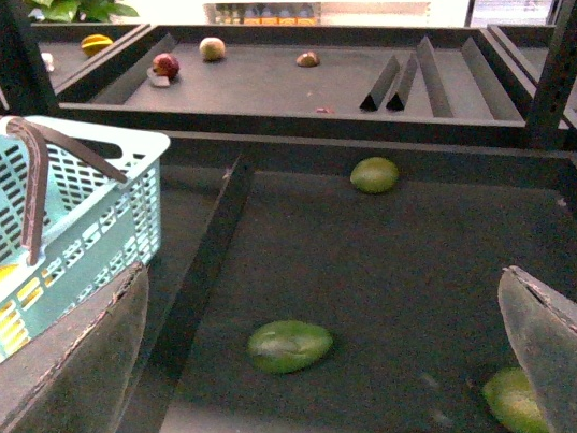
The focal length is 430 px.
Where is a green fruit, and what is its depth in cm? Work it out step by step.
Pixel: (289, 347)
Opposite edges: (251, 358), (327, 330)
Apparent size = √((327 − 251)² + (358 − 330)²) = 81 px
True size ≈ 9.6 cm
Depth = focal length × true size / apparent size = 430 × 9.6 / 81 = 51.0 cm
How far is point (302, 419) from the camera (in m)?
0.467
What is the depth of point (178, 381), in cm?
51.1
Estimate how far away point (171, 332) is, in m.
0.515
